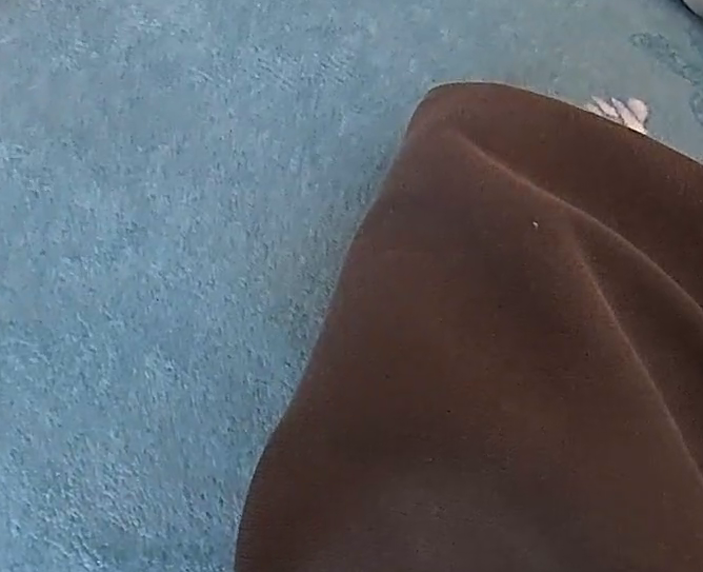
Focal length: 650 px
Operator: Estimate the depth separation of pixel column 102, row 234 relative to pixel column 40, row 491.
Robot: by 0.029 m
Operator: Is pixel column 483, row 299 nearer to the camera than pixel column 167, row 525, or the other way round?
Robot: Pixel column 483, row 299 is closest.
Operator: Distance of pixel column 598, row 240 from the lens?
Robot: It's roughly 0.131 m from the lens.
